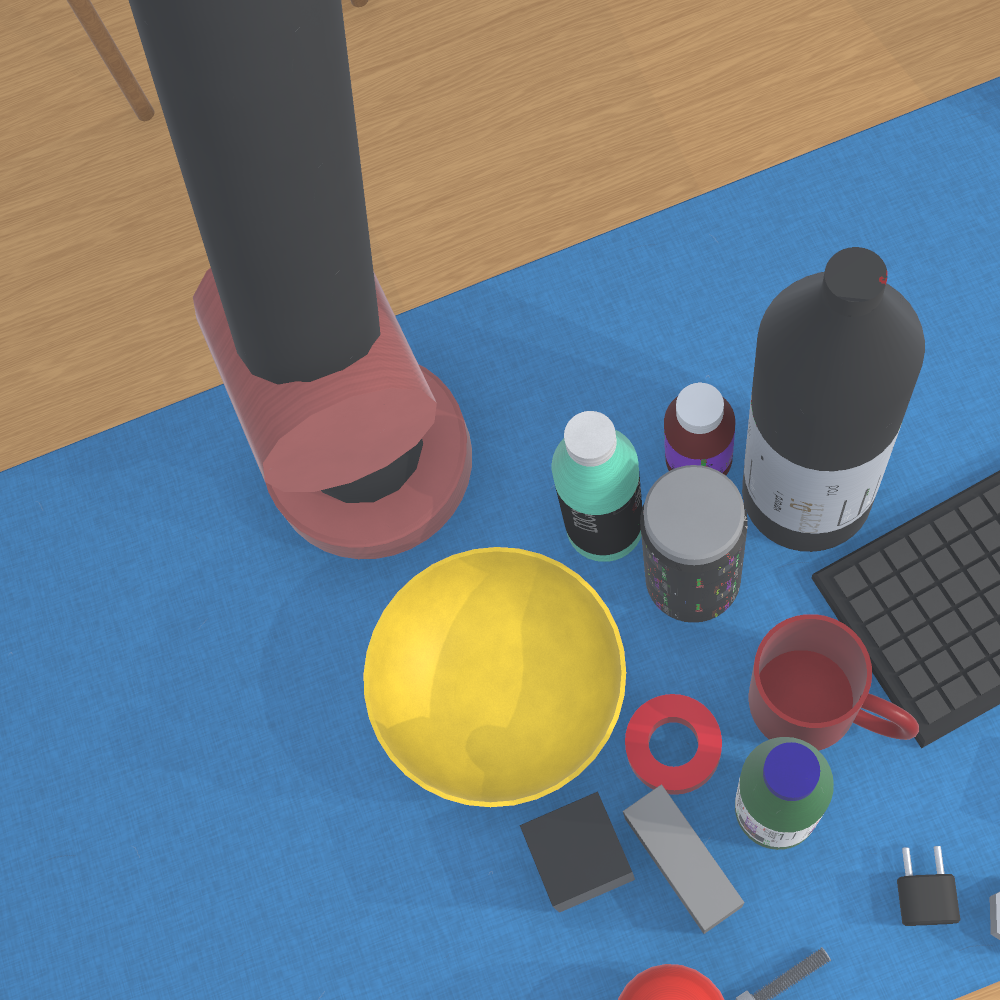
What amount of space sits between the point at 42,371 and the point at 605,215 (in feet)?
2.81

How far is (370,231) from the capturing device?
86.53 inches

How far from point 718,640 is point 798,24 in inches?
59.55

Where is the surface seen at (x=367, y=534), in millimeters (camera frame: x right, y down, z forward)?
(-89, 23, 1002)

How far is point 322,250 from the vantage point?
28.15 inches

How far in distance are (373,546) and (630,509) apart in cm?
18.2

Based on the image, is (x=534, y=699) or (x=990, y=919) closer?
(x=990, y=919)

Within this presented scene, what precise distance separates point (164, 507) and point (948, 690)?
551mm

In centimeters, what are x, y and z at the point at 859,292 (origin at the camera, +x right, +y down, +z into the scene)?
(17.4, -10.0, 71.8)

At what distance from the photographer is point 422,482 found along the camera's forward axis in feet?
3.31

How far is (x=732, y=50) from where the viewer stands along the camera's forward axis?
2227mm

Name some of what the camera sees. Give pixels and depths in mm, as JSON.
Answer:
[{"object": "bottle", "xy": [699, 429], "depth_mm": 942}]

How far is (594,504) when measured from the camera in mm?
903

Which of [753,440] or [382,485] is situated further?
[382,485]

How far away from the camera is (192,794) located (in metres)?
0.99

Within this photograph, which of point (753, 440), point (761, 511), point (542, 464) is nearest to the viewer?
point (753, 440)

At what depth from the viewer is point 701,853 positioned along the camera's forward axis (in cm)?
90.4

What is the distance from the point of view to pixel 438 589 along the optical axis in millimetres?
982
